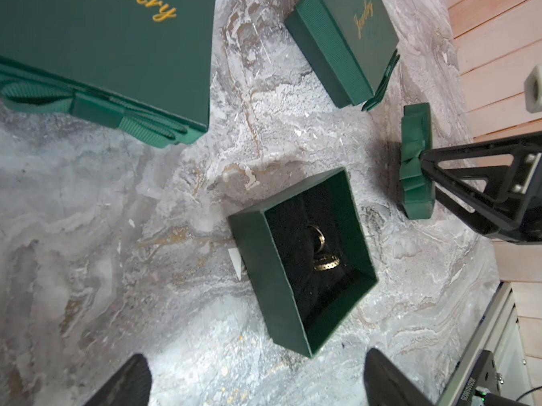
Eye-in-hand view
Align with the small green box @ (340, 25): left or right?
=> Right, I think.
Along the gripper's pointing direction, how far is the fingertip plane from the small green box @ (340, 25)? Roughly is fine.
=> That'd be 16 centimeters.
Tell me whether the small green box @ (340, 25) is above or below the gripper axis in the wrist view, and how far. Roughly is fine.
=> Estimate: 11 centimeters up.
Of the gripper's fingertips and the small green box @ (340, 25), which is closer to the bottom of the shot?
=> The gripper's fingertips are closer to the bottom edge than the small green box @ (340, 25).
